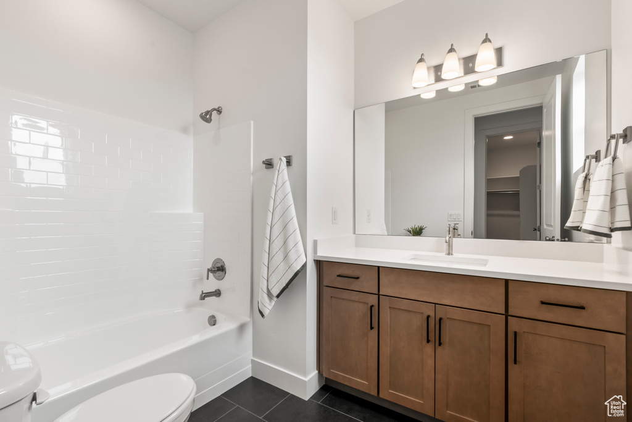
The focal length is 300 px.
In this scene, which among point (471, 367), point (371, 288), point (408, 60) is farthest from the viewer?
point (408, 60)

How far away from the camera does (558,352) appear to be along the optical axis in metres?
1.24

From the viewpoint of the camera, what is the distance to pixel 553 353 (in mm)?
1247

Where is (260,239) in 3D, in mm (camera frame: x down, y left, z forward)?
(201, 396, 2121)

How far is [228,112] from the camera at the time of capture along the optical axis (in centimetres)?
235

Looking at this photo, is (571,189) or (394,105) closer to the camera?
(571,189)

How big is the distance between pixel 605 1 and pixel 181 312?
3.31 metres

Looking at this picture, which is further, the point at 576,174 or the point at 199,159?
the point at 199,159

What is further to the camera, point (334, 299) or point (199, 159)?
point (199, 159)

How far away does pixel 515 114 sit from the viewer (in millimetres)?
1824

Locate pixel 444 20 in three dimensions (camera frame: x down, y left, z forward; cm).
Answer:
(-130, -88, 204)

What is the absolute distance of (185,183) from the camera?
8.42 ft

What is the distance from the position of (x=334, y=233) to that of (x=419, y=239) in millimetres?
607

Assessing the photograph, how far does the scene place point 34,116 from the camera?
178cm

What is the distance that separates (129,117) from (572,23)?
2.90 meters

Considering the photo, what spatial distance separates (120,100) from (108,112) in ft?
0.44

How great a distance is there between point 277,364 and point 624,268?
6.29 ft

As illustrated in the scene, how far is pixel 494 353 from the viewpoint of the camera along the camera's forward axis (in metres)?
1.37

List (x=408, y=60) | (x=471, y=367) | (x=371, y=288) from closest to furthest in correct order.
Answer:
1. (x=471, y=367)
2. (x=371, y=288)
3. (x=408, y=60)

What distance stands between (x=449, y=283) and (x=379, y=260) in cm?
38

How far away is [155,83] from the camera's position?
2.39 metres

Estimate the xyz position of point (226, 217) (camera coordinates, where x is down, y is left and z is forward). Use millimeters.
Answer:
(53, 703, 2344)

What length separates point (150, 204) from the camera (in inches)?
91.2
